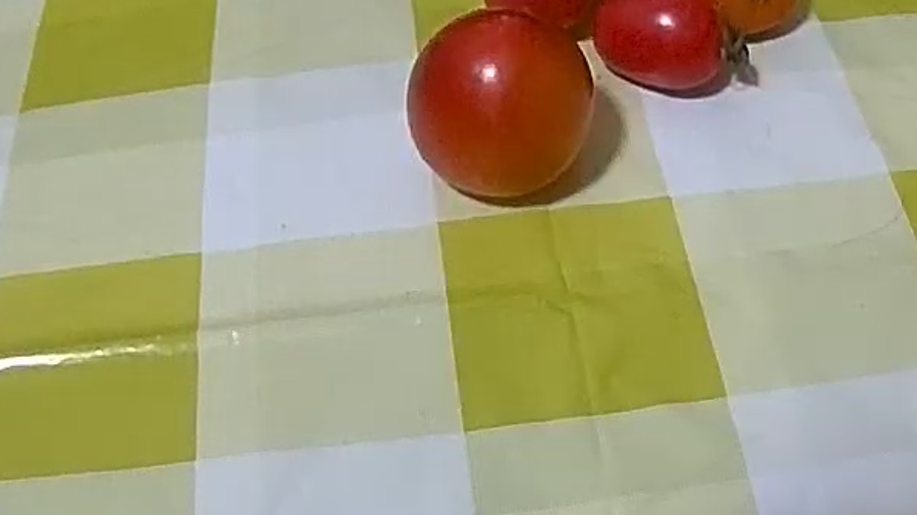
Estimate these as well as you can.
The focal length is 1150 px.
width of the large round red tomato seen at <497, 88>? 4.0 cm
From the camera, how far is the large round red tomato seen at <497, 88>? 24.3 cm
